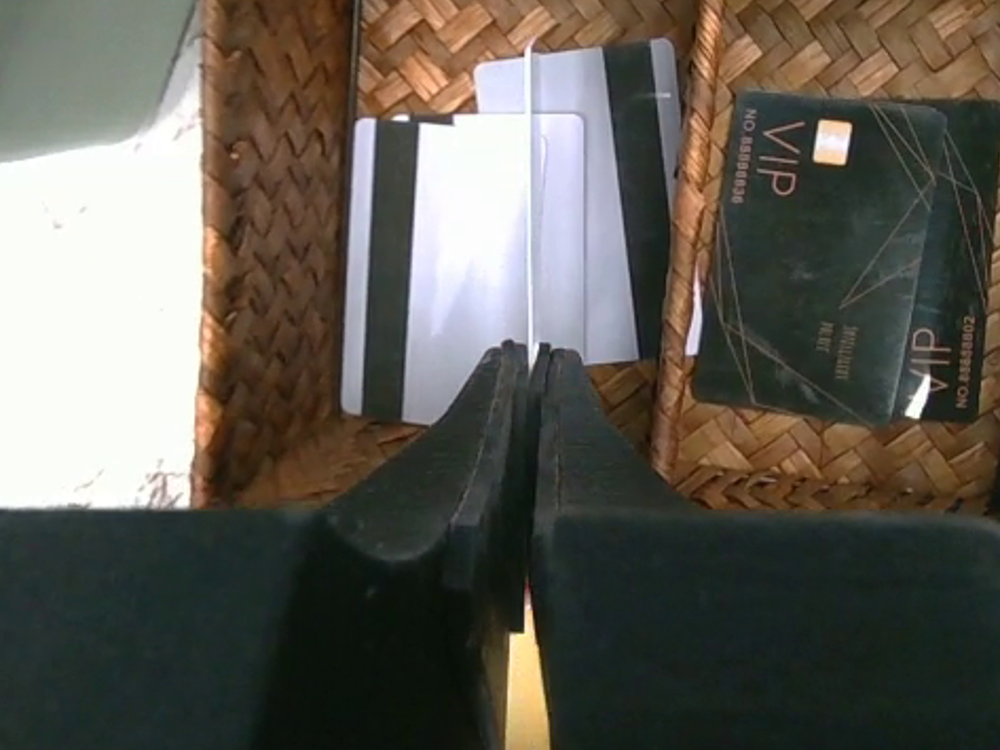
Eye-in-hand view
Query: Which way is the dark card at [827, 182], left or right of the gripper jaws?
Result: right
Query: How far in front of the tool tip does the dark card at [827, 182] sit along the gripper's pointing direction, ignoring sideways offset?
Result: around 3.0in
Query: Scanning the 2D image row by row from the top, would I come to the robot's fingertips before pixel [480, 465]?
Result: yes
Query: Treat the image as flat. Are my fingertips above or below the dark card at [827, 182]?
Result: below
